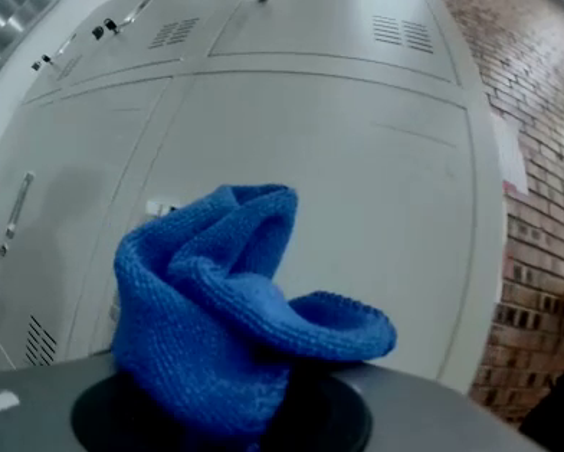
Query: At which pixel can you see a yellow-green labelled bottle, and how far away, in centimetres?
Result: Not found
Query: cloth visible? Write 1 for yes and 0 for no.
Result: 1
